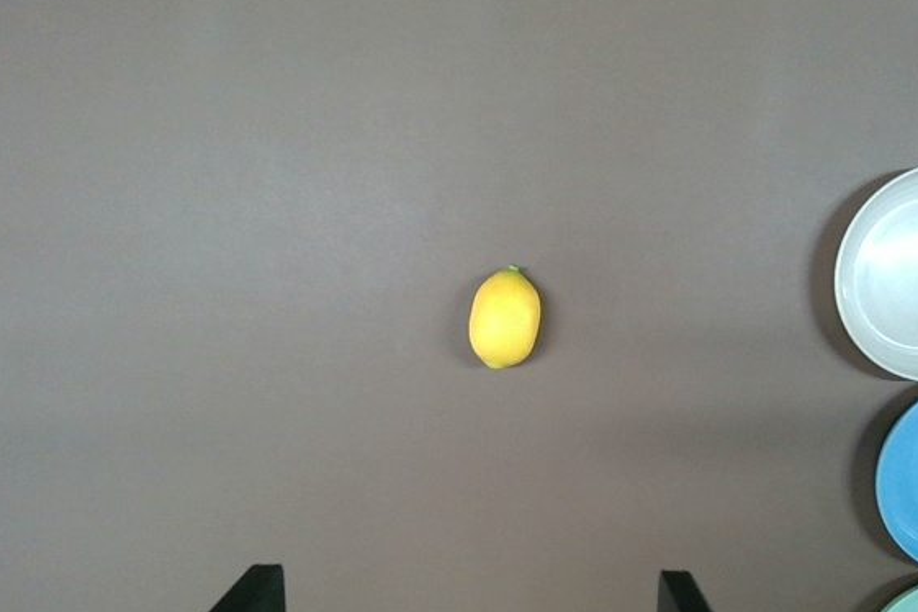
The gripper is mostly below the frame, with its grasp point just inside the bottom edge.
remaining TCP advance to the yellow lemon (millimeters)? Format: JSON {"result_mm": 391}
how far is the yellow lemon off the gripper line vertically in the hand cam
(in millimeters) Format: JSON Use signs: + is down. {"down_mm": -73}
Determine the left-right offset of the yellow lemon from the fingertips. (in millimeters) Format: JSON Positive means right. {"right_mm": 3}
